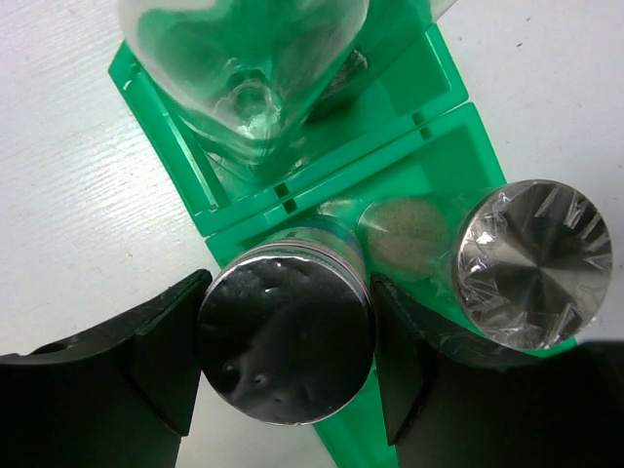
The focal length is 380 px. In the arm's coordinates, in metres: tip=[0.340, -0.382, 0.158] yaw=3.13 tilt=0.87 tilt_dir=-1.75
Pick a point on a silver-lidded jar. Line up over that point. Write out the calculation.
Silver-lidded jar: pixel (285, 375)
Spot straight below the gripper: (290, 280)
Gap right in the picture ≈ -0.007 m
Gap up in the picture ≈ -0.023 m
Picture right, in the arm's axes = (cos(yaw), sin(yaw)) = (cos(3.13), sin(3.13)) = (-1.000, 0.012)
Picture up, in the arm's axes = (-sin(yaw), cos(yaw)) = (-0.012, -1.000)
Move = gap right × picture right + gap up × picture up = -0.007 × (-1.000, 0.012) + (-0.023) × (-0.012, -1.000) = (0.007, 0.023) m
New position = tip + move = (0.340, -0.382) + (0.007, 0.023) = (0.347, -0.359) m
Length of the move = √(0.007² + 0.023²) = 0.024 m
Lined up before moving (within 0.02 m)? 0.024 ≥ 0.02, so no
